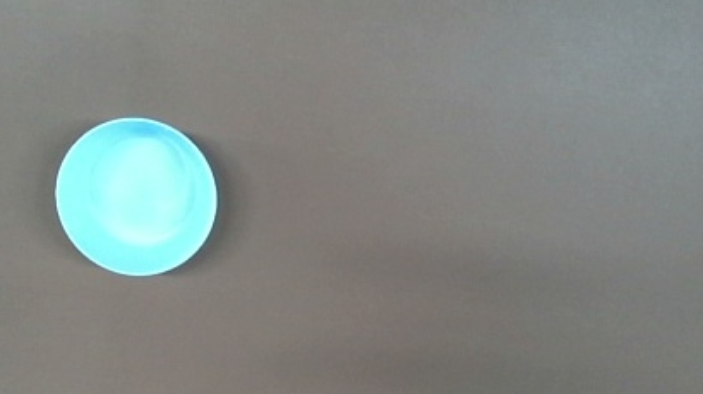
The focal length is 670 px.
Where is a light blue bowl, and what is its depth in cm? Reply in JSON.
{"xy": [134, 180], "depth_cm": 53.4}
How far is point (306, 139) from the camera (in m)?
0.53
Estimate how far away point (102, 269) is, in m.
0.56
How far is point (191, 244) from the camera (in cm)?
51.9
